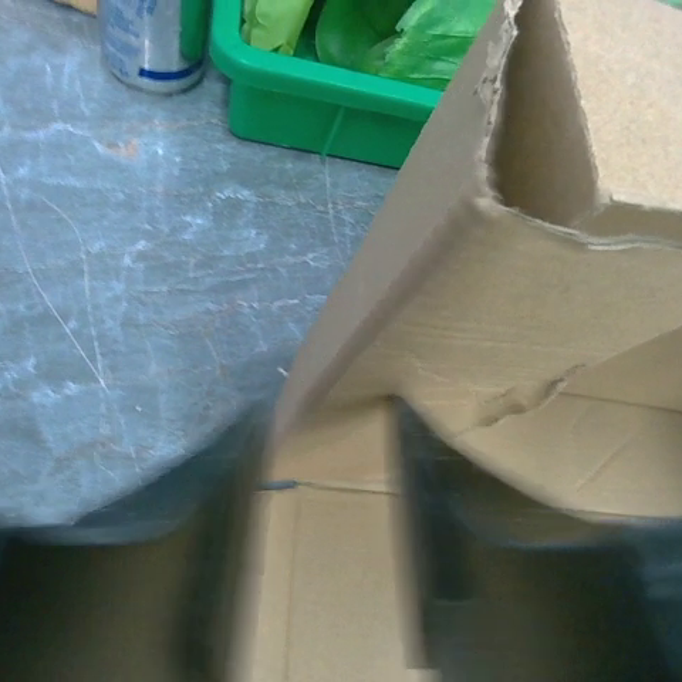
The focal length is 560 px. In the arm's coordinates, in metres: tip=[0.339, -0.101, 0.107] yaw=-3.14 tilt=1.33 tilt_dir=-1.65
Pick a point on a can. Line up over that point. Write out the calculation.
Can: pixel (142, 29)
Going straight down, the gripper lands at: (326, 415)
Offset right in the picture ≈ -0.074 m
Offset up in the picture ≈ 0.191 m
Picture right, in the arm's axes = (cos(yaw), sin(yaw)) = (cos(-3.14), sin(-3.14)) = (-1.000, -0.002)
Picture up, in the arm's axes = (-sin(yaw), cos(yaw)) = (0.002, -1.000)
Move = offset right × picture right + offset up × picture up = -0.074 × (-1.000, -0.002) + 0.191 × (0.002, -1.000) = (0.074, -0.191) m
Target = tip + move = (0.339, -0.101) + (0.074, -0.191) = (0.413, -0.292) m
Distance to move = √(0.074² + (-0.191)²) = 0.205 m
Already lined up (within 0.02 m)? 0.205 ≥ 0.02, so no
